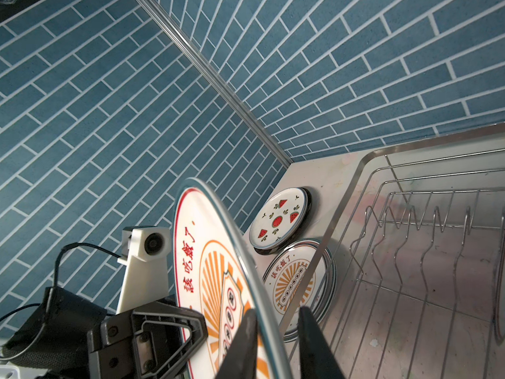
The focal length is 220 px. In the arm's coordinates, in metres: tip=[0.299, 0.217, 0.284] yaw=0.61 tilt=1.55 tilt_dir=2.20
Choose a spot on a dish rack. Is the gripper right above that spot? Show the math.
Dish rack: at (415, 243)
Where the gripper would land: (271, 318)
Error right in the image ≈ 0.079 m
Error up in the image ≈ 0.218 m
Image right, in the arm's axes = (cos(yaw), sin(yaw)) = (cos(0.61), sin(0.61)) = (0.820, 0.573)
Image up, in the arm's axes = (-sin(yaw), cos(yaw)) = (-0.573, 0.820)
Move = error right · image right + error up · image up = 0.079 · (0.820, 0.573) + 0.218 · (-0.573, 0.820) = (-0.060, 0.224) m
Goal = tip + move = (0.299, 0.217) + (-0.060, 0.224) = (0.239, 0.441) m
Distance to move = √((-0.060)² + 0.224²) = 0.232 m
Lined up (within 0.02 m)? 0.232 ≥ 0.02, so no
